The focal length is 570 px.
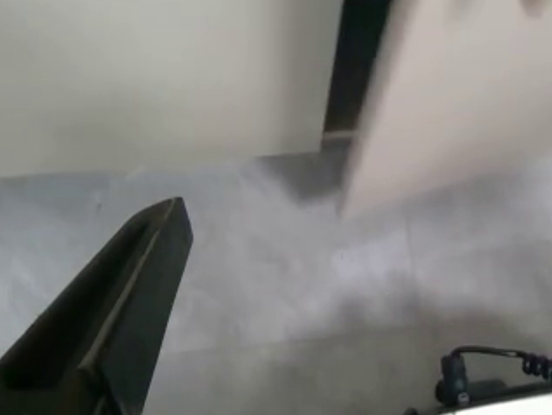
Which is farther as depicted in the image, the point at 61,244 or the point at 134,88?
the point at 61,244

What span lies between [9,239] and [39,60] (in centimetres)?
41.9

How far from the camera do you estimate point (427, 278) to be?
705 millimetres

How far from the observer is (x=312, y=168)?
28.45 inches

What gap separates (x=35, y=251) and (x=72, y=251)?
0.133 ft

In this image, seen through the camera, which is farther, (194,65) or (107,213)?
(107,213)

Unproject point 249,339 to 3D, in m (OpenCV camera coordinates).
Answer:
(-0.030, 0.161, 0.698)

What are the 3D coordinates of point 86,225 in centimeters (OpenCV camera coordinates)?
(-22.0, 2.3, 70.9)

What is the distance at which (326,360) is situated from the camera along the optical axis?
0.697 metres

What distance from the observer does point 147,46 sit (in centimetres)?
35.5

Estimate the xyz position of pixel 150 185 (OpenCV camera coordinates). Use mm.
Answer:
(-149, -26, 725)

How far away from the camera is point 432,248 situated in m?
0.709

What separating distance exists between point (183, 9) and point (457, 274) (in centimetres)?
51.1

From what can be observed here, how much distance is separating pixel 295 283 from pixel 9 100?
395 millimetres

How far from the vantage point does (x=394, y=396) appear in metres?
0.695

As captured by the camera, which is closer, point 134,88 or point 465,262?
point 134,88

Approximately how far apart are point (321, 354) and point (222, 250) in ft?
0.584

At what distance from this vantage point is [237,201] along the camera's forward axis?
71.4 cm

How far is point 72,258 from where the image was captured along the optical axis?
27.99 inches

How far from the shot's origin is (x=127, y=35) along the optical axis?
34.4cm

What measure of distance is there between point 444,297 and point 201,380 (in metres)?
0.320
